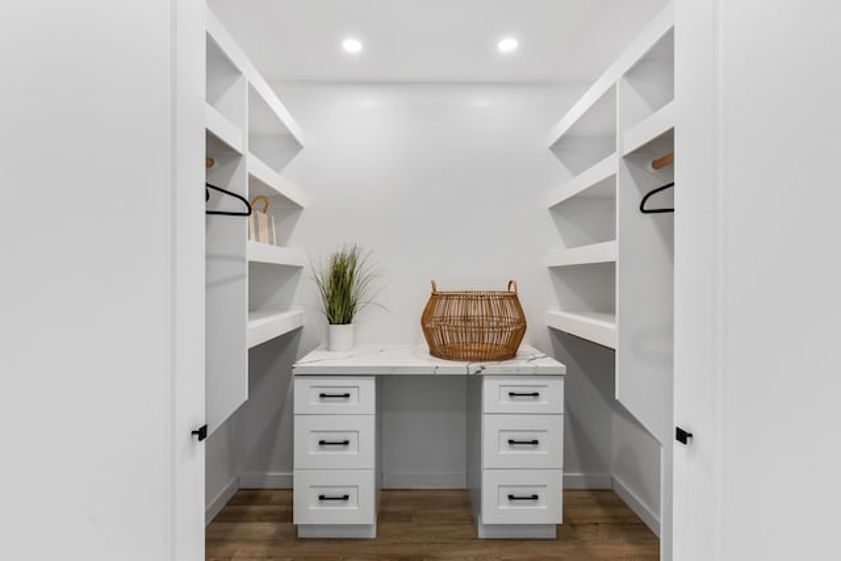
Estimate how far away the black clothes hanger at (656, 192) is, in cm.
147.7
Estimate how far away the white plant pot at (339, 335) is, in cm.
235.7
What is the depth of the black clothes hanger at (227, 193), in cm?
153.5
